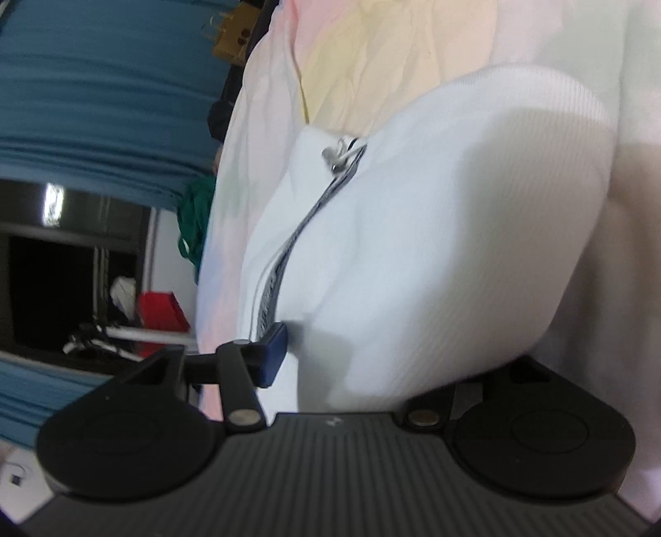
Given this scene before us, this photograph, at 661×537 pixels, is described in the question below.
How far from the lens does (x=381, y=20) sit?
8.20 inches

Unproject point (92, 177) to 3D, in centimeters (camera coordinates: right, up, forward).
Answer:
(-121.1, 41.5, 111.0)

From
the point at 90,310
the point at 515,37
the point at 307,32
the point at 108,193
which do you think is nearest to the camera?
the point at 515,37

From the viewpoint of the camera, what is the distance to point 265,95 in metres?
0.399

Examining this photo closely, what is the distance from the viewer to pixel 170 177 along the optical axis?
4.455 feet

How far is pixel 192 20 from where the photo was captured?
47.31 inches

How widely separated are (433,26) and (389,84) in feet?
0.188

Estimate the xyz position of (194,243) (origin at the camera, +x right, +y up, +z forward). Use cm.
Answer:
(-59.0, 7.3, 116.2)

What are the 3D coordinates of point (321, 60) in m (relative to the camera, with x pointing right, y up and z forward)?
(-0.019, 0.222, 0.289)

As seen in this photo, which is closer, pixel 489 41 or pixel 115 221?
pixel 489 41

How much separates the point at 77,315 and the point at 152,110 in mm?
1499

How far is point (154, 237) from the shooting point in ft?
4.830

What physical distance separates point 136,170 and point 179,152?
24.4 cm

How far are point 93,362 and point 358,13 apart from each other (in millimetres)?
2466

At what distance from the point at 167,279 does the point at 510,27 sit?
179.2 centimetres

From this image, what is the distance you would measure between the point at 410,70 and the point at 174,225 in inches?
64.04

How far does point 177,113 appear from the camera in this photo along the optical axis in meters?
1.312

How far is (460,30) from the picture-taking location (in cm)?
14.0

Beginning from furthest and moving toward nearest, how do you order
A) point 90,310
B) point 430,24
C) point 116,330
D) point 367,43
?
point 90,310
point 116,330
point 367,43
point 430,24

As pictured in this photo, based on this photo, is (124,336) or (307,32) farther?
(124,336)

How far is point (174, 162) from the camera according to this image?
53.38 inches

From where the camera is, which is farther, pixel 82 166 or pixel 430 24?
pixel 82 166

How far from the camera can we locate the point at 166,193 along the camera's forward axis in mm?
1361
